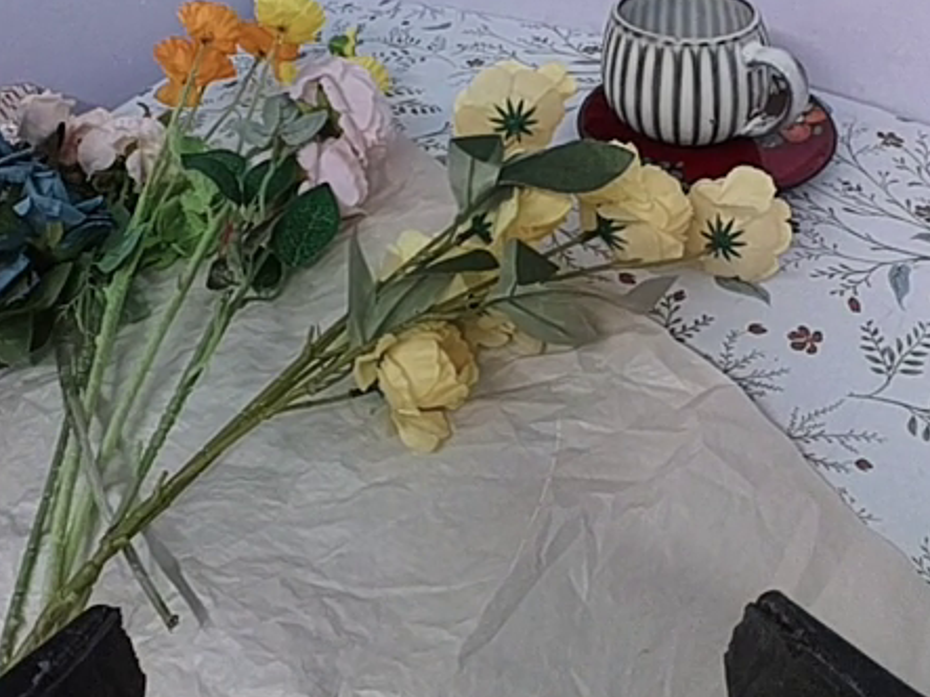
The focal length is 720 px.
Input: If a marble started at the mug located at column 689, row 61 and rolled straight toward the left edge of the photo, would it cross the photo's centre line?
Output: yes
Input: If this photo were rotated 180 degrees, would the mug located at column 689, row 61 end up left of centre?
Output: yes
